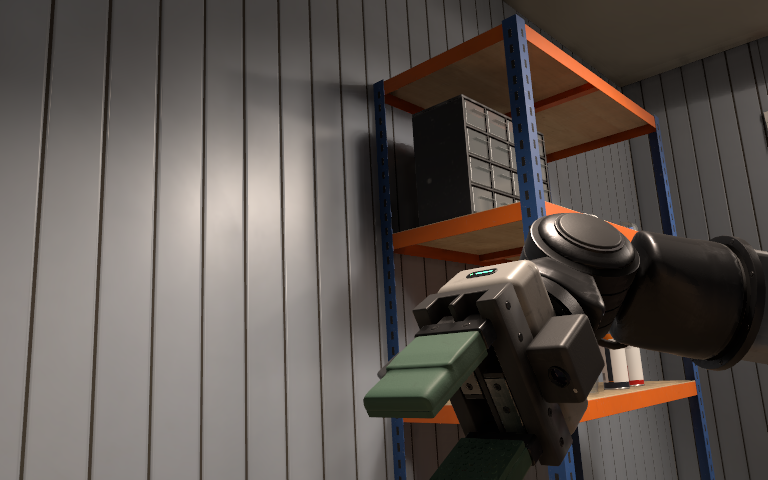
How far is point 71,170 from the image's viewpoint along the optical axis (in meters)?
1.02

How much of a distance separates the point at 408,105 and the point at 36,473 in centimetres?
126.7

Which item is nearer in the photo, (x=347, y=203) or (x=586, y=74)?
(x=347, y=203)

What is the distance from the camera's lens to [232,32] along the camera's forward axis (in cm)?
132.5

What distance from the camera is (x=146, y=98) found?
1144mm

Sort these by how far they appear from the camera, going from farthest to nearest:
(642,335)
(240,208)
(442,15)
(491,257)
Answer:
(442,15), (491,257), (240,208), (642,335)

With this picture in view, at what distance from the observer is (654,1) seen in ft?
7.81

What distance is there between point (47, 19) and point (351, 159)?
28.57 inches

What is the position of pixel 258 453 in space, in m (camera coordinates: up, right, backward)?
(-0.422, -0.248, -1.182)

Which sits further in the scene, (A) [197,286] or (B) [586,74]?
(B) [586,74]

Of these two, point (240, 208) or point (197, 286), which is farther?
point (240, 208)

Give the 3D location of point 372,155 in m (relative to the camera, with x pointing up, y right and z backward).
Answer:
(0.225, -0.031, -1.593)

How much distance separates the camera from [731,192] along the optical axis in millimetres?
2720

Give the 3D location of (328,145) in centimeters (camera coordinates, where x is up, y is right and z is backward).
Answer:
(23.4, -13.7, -148.0)

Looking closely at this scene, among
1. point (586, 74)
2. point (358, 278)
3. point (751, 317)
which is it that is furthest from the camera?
point (586, 74)

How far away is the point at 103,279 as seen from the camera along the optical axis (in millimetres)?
1024

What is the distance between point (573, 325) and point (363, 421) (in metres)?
1.18

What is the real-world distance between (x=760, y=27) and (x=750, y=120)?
399mm

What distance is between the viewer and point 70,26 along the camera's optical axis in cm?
106.2

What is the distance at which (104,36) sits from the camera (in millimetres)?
1105

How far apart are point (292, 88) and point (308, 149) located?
150mm

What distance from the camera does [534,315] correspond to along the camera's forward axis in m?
0.31

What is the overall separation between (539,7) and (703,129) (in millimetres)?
1079
